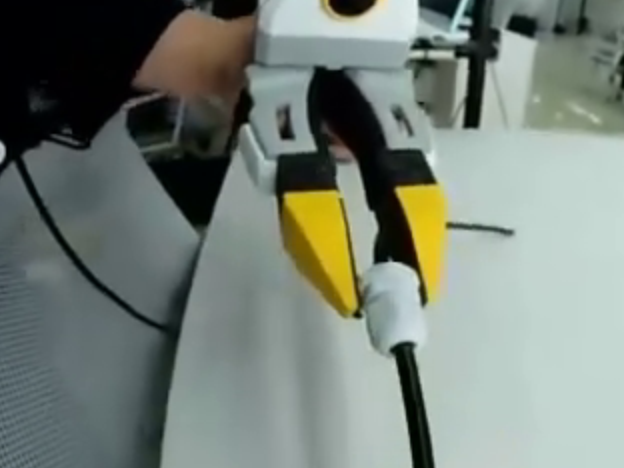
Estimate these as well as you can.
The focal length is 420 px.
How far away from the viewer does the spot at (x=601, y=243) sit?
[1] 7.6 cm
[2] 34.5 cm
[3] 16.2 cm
[2] 34.5 cm
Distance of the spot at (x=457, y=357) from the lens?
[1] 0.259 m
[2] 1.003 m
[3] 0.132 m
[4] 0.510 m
[1] 0.259 m
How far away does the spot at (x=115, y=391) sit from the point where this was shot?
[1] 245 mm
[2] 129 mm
[1] 245 mm
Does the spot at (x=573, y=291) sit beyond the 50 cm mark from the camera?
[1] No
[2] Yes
[1] No
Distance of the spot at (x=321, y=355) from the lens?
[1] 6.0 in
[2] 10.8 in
[2] 10.8 in
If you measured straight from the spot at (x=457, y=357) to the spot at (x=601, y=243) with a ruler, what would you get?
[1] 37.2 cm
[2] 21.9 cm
[2] 21.9 cm
